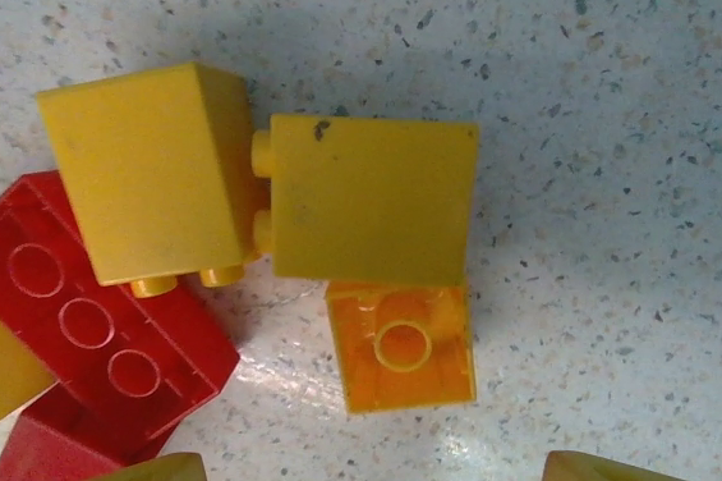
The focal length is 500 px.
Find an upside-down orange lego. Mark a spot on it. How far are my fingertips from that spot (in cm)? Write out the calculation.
Where the fingertips would meet: at (373, 477), depth ≈ 9.3 cm
Upside-down orange lego: at (403, 344), depth ≈ 12.1 cm
Ahead = object depth - fingertip depth = 12.1 - 9.3 = 2.8 cm
Right of the fingertips ≈ 0.8 cm
Down from the fingertips ≈ -2.2 cm
Total distance = sqrt(ahead^2 + right^2 + down^2) = sqrt(2.8^2 + 0.8^2 + (-2.2)^2) = 3.6 cm
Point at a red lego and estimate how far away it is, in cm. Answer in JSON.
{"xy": [90, 325], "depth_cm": 11.9}
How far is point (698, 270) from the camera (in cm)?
12.9
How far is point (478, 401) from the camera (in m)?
0.144
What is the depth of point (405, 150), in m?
0.092
